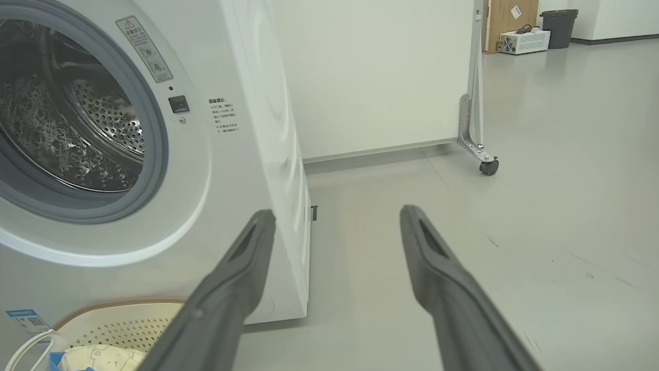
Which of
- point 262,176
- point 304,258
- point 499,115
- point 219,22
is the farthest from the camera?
point 499,115

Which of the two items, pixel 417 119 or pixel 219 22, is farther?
pixel 417 119

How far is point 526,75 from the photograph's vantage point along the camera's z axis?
1.891 m

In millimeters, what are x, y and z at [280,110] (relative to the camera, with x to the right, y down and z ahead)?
(-97, -149, 631)

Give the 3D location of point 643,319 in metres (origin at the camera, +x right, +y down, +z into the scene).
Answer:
(0.556, 0.238, 0.530)

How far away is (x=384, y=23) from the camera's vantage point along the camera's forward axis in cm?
91.5

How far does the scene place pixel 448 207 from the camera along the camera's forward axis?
896mm

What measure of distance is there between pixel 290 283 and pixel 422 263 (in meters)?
0.512

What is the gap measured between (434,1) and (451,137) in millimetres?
447

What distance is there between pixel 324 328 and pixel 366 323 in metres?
0.083

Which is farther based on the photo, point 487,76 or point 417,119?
point 487,76

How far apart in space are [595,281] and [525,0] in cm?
250.4

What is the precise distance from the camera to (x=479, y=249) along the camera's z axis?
73.9 cm

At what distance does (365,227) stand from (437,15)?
2.169ft

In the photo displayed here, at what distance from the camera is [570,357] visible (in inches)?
19.79

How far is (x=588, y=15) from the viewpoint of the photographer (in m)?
2.337

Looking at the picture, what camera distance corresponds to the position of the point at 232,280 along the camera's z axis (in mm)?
81

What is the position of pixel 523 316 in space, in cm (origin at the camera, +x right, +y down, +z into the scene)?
(35.8, 24.3, 57.9)

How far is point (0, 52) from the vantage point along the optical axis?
1.543 ft

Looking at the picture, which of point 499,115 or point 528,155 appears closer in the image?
point 528,155

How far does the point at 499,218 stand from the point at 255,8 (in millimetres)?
744

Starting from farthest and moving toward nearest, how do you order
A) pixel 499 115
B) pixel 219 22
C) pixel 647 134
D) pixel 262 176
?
pixel 499 115 → pixel 647 134 → pixel 262 176 → pixel 219 22

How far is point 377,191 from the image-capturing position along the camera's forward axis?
1.015 meters
